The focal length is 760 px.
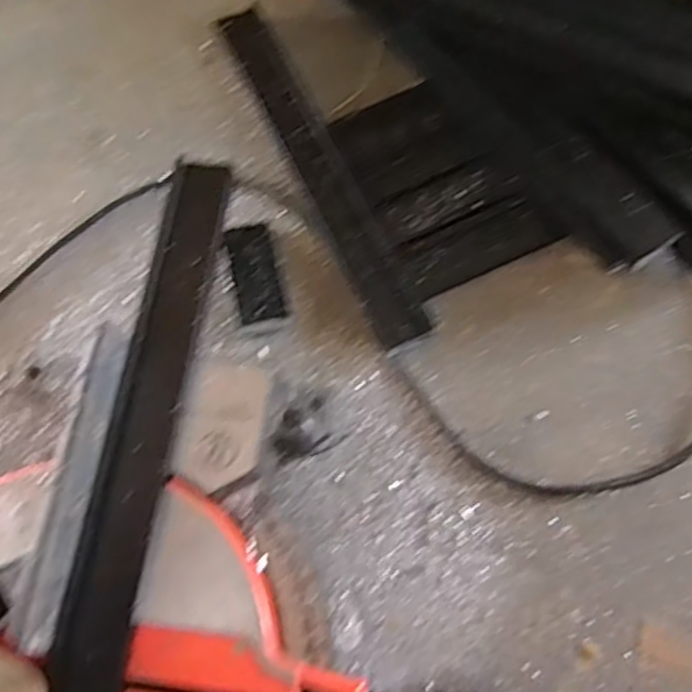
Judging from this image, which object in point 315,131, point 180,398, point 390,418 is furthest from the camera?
point 315,131

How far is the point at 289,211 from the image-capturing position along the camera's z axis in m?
0.67

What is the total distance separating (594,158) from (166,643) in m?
0.48

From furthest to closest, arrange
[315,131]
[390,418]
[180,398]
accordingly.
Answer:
[315,131] > [390,418] > [180,398]

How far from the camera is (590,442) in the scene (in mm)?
588

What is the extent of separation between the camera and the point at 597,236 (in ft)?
1.95

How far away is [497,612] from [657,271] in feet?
0.97

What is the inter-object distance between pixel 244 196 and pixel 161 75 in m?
0.16

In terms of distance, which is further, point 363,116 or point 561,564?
point 363,116

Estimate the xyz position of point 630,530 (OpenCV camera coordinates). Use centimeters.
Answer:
(20.9, 13.5, 55.8)

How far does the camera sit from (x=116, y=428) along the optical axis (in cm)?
51.1

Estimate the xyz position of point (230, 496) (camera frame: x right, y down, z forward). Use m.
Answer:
(-0.079, 0.104, 0.536)

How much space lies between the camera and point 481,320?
2.030ft

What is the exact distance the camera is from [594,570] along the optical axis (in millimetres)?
551

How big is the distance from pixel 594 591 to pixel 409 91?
444 mm

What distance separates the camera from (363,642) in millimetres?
549

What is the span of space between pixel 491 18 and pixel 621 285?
0.24 m

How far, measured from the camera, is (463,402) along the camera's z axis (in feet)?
1.96

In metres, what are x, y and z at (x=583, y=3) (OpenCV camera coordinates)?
(0.193, -0.277, 0.607)

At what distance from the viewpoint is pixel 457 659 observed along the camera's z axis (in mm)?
538

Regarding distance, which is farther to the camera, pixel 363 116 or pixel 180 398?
pixel 363 116

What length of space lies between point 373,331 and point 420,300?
0.04 m

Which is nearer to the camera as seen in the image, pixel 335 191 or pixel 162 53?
pixel 335 191
